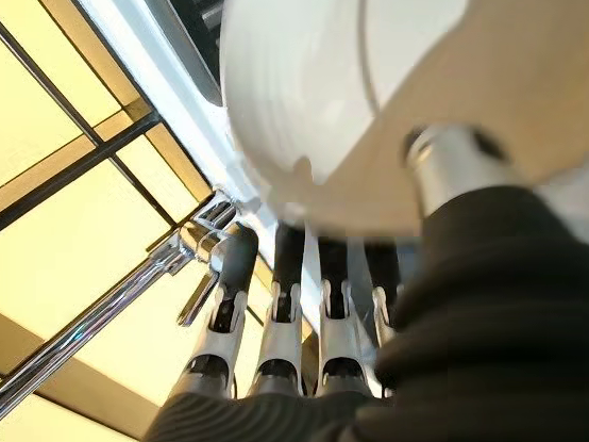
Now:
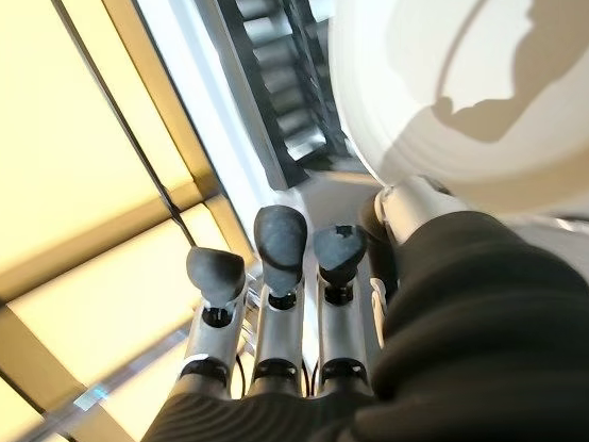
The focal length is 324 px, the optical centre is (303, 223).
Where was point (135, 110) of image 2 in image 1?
[28, 26]
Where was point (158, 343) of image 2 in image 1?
[117, 292]
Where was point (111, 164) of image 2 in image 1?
[14, 98]
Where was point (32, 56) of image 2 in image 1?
out of view
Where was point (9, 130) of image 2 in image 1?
out of view
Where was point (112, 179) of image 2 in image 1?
[20, 117]
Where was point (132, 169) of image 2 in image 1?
[43, 103]
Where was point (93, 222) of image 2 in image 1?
[10, 170]
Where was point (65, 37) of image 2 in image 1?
out of view
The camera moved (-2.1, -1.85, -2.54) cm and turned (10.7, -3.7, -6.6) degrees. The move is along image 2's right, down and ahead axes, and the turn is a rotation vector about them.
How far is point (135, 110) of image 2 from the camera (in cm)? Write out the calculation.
In image 1: (28, 26)
Lens distortion: small
Without the rotation = (28, 26) rotated by (-10.7, 3.7, 6.6) degrees = (102, 84)
Disparity in x = 102 - 135 = -33 px
Pixels from centre = 102 - 303 = -201 px
Depth = (focal length * move right - pixels from centre * move ahead) / disparity = (324 * (-2.1) - (-201) * (-2.54)) / (-33) = (-680.4 - 510.54) / (-33) = -1190.94 / (-33) = 36.1 cm
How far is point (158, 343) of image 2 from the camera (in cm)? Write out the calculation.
In image 1: (117, 292)
Lens distortion: small
Without the rotation = (117, 292) rotated by (-10.7, 3.7, 6.6) degrees = (125, 333)
Disparity in x = 125 - 158 = -33 px
Pixels from centre = 125 - 303 = -178 px
Depth = (focal length * move right - pixels from centre * move ahead) / disparity = (324 * (-2.1) - (-178) * (-2.54)) / (-33) = (-680.4 - 452.12) / (-33) = -1132.52 / (-33) = 34.3 cm
